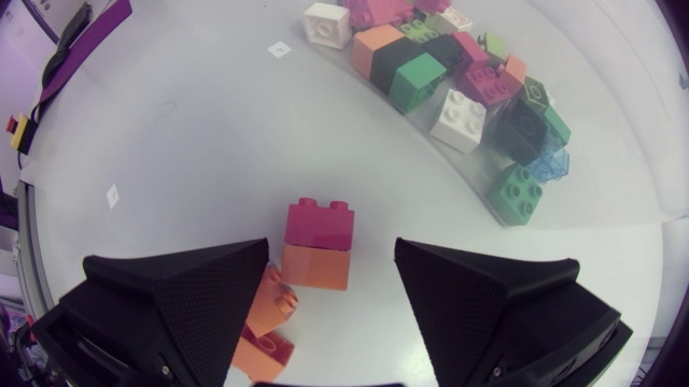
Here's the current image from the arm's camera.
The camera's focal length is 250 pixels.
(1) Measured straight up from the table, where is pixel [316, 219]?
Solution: About 0.031 m.
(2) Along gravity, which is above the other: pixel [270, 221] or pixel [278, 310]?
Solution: Pixel [278, 310].
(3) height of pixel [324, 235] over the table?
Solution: About 0.031 m.
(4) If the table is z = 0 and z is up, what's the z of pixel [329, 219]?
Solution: About 0.031 m.
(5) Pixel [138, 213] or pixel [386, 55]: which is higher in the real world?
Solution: Pixel [386, 55].
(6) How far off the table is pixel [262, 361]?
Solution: About 0.031 m.
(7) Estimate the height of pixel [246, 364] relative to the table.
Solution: About 0.031 m.
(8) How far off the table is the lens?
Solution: About 0.146 m.
